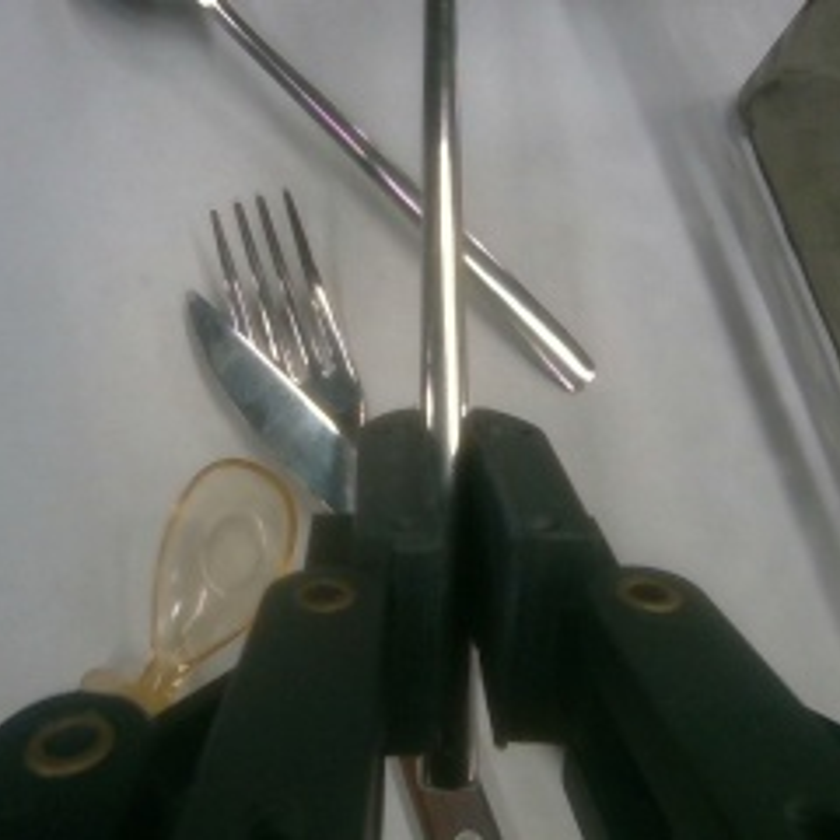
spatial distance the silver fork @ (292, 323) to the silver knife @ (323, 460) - 3.6cm.
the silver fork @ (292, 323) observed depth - 18.2cm.
